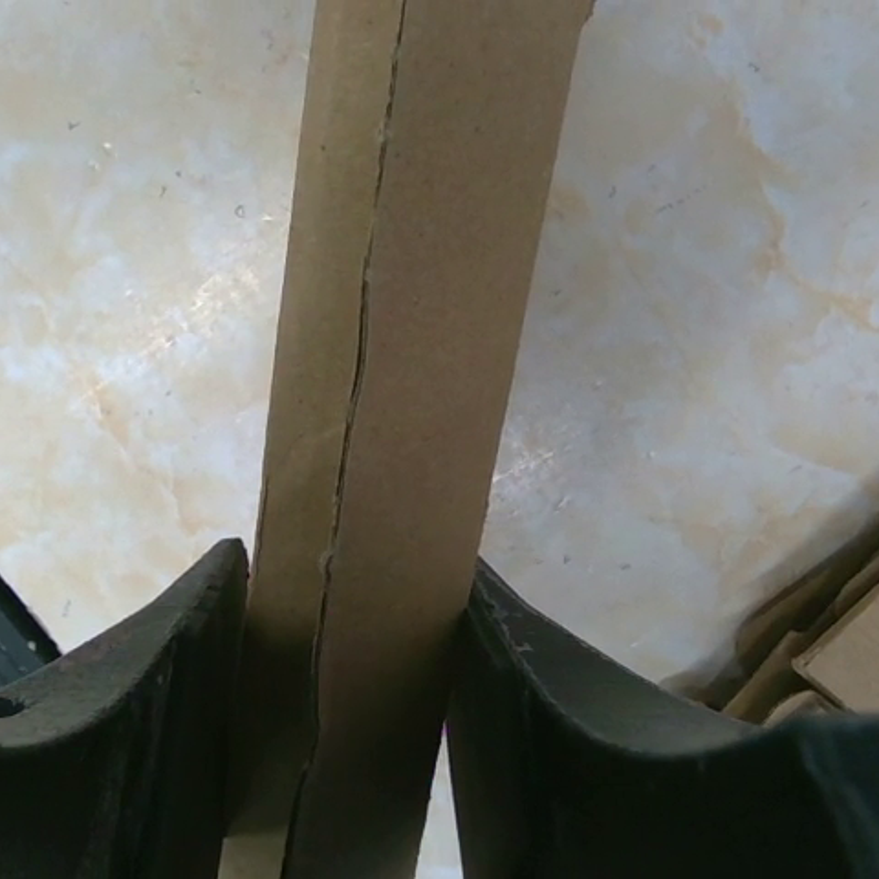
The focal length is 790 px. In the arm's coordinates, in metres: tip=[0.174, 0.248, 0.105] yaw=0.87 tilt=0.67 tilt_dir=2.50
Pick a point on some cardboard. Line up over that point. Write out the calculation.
Cardboard: pixel (440, 74)
Where the gripper would land: (341, 554)
Offset right in the image ≈ 0.014 m
Offset up in the image ≈ 0.073 m
Image right, in the arm's axes = (cos(yaw), sin(yaw)) = (cos(0.87), sin(0.87)) = (0.645, 0.764)
Image up, in the arm's axes = (-sin(yaw), cos(yaw)) = (-0.764, 0.645)
Move = offset right × image right + offset up × image up = 0.014 × (0.645, 0.764) + 0.073 × (-0.764, 0.645) = (-0.047, 0.058) m
Target = tip + move = (0.174, 0.248) + (-0.047, 0.058) = (0.127, 0.306) m
Distance to move = √((-0.047)² + 0.058²) = 0.075 m
Lined up already (within 0.02 m)? 0.075 ≥ 0.02, so no
